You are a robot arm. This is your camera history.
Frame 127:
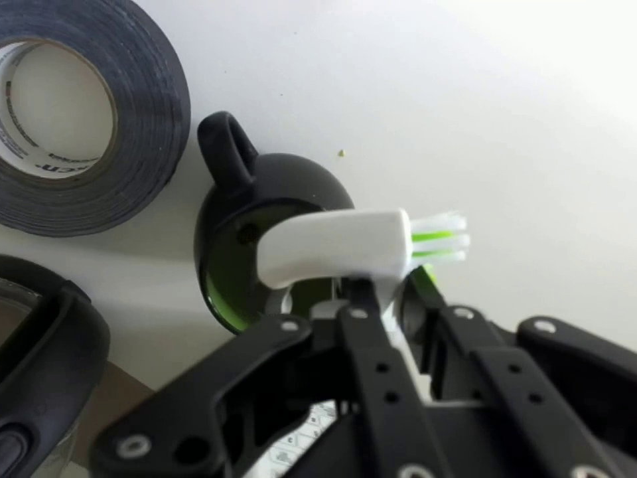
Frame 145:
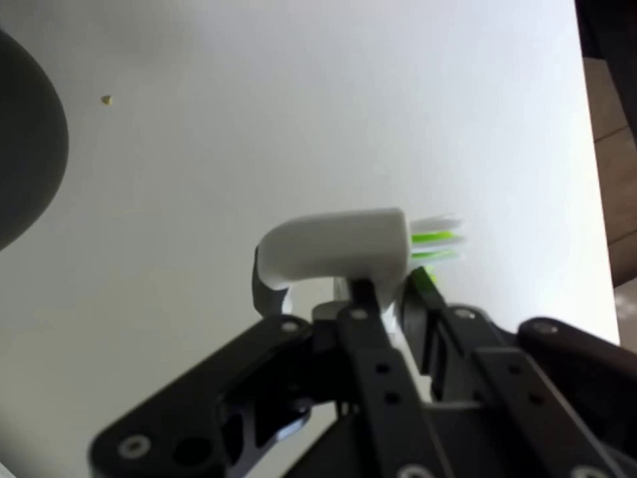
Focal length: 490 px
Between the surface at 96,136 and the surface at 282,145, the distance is 4.0 inches.
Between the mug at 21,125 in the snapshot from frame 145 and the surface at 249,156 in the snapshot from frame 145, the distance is 5.1 inches.
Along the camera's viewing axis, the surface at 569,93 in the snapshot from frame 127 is 13.9 inches out.
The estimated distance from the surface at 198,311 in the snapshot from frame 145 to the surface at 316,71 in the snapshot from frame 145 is 6.5 inches.
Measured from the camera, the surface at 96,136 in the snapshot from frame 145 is 10.0 inches away.
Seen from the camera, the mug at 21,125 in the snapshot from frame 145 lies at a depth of 6.5 inches.
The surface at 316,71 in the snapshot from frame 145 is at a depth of 10.5 inches.
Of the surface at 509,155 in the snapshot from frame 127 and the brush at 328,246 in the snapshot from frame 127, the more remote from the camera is the surface at 509,155 in the snapshot from frame 127.
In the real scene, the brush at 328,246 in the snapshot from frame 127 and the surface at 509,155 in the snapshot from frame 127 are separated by 10.4 inches, point to point.
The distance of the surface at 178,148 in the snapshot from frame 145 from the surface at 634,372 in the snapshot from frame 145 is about 9.0 inches.
